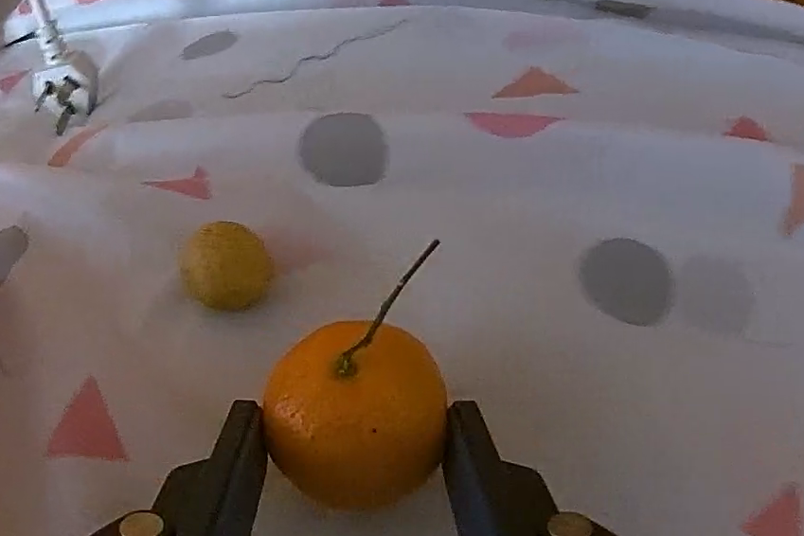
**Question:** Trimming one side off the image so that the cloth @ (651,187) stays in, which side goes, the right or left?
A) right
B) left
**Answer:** B

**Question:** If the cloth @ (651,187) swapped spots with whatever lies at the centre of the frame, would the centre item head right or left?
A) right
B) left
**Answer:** A

